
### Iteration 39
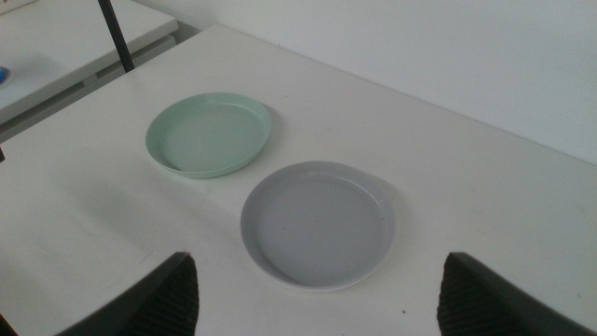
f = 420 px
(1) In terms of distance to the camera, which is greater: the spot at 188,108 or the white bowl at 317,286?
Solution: The spot at 188,108 is the more distant one.

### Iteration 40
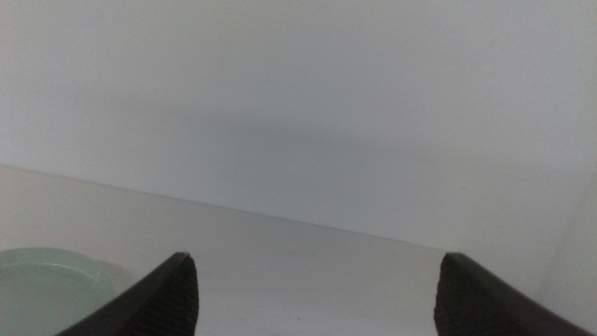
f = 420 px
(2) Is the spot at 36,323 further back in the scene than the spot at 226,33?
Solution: No
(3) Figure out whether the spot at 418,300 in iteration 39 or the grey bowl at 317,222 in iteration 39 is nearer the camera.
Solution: The closer one is the spot at 418,300 in iteration 39.
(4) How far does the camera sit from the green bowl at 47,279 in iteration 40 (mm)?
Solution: 474 mm.
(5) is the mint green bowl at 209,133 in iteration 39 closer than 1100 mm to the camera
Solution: Yes
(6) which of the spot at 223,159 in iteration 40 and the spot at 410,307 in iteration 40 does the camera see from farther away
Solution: Farther: the spot at 223,159 in iteration 40
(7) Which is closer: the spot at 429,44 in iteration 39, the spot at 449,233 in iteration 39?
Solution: Pretty sure it's the spot at 449,233 in iteration 39.
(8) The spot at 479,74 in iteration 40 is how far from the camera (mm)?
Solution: The depth is 577 mm.
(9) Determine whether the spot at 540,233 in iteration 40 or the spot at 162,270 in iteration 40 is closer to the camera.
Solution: The spot at 162,270 in iteration 40 is nearer.
